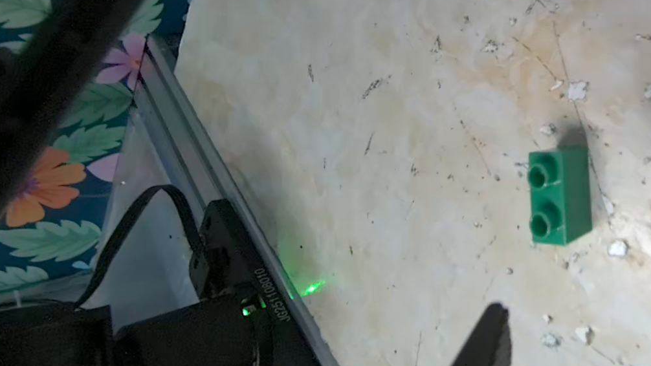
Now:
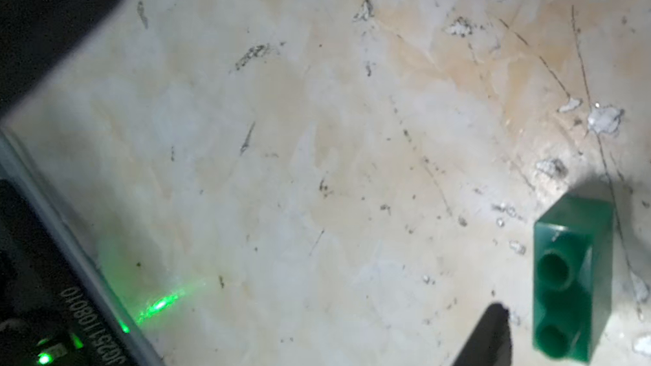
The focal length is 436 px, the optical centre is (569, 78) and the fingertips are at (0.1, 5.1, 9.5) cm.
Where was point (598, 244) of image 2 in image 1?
[567, 162]
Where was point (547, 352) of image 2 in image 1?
[537, 238]
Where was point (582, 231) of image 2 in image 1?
[554, 152]
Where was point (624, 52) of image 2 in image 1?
[585, 44]
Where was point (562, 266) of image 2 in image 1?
[541, 174]
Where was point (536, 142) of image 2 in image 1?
[538, 114]
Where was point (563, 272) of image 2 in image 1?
[542, 178]
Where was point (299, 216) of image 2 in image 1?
[398, 193]
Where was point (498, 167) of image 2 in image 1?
[517, 135]
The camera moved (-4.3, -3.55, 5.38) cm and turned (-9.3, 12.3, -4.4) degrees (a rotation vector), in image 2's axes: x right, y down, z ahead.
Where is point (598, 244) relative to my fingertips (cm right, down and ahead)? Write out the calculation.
Match in image 1: (567, 162)
Lens distortion: small
With the camera's turn undone = (567, 162) rotated by (9.3, -12.3, 4.4) degrees = (469, 87)
Parallax in y = 87 - 244 = -157 px
Pixels from centre = 87 - 78 = 9 px
Depth = (focal length · move down - pixels from centre · move ahead) / parallax = (436 · (-3.55) - 9 · 5.38) / (-157) = (-1547.8 - 48.42) / (-157) = -1596.22 / (-157) = 10.2 cm
Right of the camera ≈ 0.7 cm
Down from the camera ≈ 3.6 cm
Offset = (right, down, depth) - fingertips = (0.7, 3.6, 10.2) - (0.1, 5.1, 9.5) = (0.6, -1.5, 0.7) cm
Would the fingertips close on that exact spot? maybe
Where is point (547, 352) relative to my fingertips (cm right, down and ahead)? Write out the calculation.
Match in image 1: (537, 238)
Lens distortion: small
With the camera's turn undone = (537, 238) rotated by (9.3, -12.3, 4.4) degrees = (434, 160)
Parallax in y = 160 - 352 = -192 px
Pixels from centre = 160 - 78 = 82 px
Depth = (focal length · move down - pixels from centre · move ahead) / parallax = (436 · (-3.55) - 82 · 5.38) / (-192) = (-1547.8 - 441.16) / (-192) = -1988.96 / (-192) = 10.4 cm
Right of the camera ≈ -0.5 cm
Down from the camera ≈ 6.1 cm
Offset = (right, down, depth) - fingertips = (-0.5, 6.1, 10.4) - (0.1, 5.1, 9.5) = (-0.6, 1.0, 0.9) cm
Would the fingertips close on that exact spot? maybe
